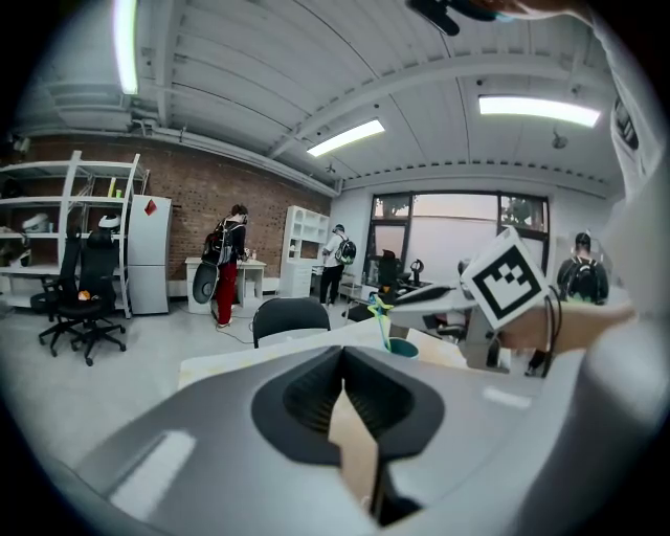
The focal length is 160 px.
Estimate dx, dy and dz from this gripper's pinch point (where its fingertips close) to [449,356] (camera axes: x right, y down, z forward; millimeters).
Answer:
(376, 256, 333)

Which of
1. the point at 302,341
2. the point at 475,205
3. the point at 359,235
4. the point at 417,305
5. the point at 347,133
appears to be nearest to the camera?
the point at 417,305

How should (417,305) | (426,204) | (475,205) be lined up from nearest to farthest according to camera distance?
(417,305)
(475,205)
(426,204)

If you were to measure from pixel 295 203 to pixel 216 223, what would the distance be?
165.8 centimetres

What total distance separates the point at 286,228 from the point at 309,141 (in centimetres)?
170.2

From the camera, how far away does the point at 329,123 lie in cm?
175.2

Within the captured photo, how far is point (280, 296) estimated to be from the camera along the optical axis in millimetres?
3176

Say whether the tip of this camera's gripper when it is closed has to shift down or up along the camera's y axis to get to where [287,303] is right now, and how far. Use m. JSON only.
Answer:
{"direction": "down", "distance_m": 0.144}

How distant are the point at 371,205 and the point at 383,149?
1.367 metres

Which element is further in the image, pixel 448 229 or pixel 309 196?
pixel 309 196

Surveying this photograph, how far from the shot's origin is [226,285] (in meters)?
1.629

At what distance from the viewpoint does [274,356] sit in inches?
14.82

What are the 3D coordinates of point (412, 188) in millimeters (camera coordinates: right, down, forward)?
(1496, -1612, 2857)

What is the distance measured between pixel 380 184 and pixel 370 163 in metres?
0.496

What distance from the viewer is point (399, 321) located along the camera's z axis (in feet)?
0.688

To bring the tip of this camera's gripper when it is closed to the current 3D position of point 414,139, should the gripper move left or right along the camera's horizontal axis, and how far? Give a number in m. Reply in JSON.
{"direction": "right", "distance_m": 1.092}

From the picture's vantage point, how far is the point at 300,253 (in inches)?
134.48

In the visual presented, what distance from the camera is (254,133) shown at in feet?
6.290

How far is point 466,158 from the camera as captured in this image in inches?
72.69

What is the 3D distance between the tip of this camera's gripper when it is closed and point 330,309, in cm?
282.0

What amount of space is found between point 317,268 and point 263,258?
3.676ft

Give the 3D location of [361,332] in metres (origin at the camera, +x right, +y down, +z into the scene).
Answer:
(0.087, 0.252, 0.589)

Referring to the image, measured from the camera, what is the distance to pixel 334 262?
2.708 meters

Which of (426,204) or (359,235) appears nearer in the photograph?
(426,204)

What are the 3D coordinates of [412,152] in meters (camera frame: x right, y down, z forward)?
(1.212, -1.912, 2.129)

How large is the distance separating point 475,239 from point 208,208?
14.824 feet

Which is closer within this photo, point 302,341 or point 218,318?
point 302,341
